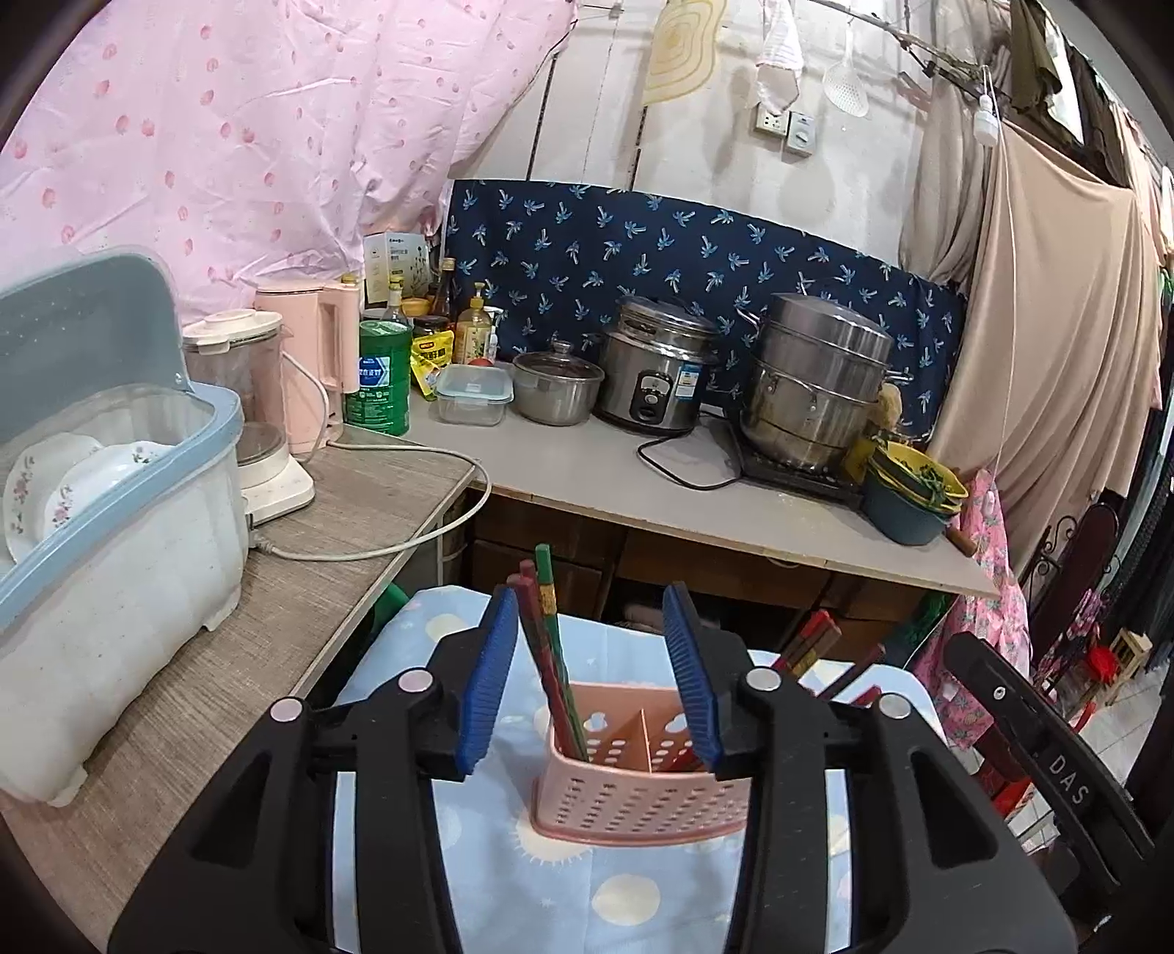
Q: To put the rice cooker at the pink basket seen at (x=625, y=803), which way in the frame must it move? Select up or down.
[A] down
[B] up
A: A
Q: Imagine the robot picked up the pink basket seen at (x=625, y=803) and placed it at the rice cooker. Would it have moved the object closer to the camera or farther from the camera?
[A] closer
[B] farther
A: B
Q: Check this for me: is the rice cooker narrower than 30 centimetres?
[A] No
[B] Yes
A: B
